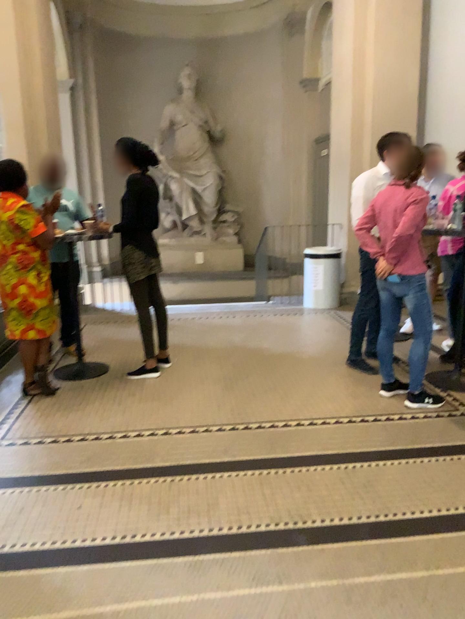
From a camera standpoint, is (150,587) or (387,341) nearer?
(150,587)

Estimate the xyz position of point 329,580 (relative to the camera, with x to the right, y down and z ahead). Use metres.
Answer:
(0.35, 0.99, 1.87)

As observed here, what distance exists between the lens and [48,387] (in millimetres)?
3777

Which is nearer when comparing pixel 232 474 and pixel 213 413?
pixel 232 474

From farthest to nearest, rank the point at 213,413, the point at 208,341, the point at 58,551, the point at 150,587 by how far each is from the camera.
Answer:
1. the point at 208,341
2. the point at 213,413
3. the point at 58,551
4. the point at 150,587

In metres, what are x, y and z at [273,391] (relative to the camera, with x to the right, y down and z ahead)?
(0.29, 0.60, 3.69)

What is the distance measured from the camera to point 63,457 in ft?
9.16

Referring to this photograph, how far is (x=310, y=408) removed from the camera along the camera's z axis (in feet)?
11.1

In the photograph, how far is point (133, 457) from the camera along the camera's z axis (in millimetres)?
2777

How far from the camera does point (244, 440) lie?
2.95 metres

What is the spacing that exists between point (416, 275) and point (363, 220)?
509mm

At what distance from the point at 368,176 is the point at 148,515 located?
2733 millimetres

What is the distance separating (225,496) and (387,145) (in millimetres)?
2768

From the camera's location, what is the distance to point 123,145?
146 inches

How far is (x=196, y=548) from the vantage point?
2047 millimetres

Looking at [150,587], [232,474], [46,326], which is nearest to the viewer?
[150,587]

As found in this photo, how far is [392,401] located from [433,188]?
5.15 feet

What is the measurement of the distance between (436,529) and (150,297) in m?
2.52

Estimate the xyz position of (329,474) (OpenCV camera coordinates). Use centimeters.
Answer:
(48, 84, 259)

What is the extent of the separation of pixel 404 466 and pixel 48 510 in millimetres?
1737

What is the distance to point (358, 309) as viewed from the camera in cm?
376

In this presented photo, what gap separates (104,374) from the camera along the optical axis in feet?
13.5

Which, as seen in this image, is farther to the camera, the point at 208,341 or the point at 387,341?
the point at 208,341
